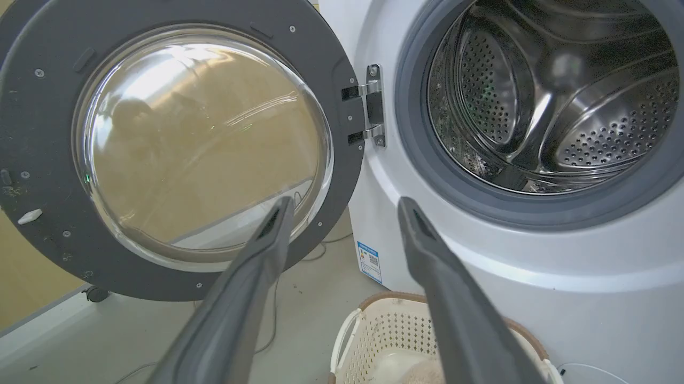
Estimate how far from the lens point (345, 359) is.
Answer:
About 42.0 centimetres.
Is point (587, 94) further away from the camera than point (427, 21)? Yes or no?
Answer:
Yes.
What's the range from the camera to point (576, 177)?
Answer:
About 57.9 centimetres.
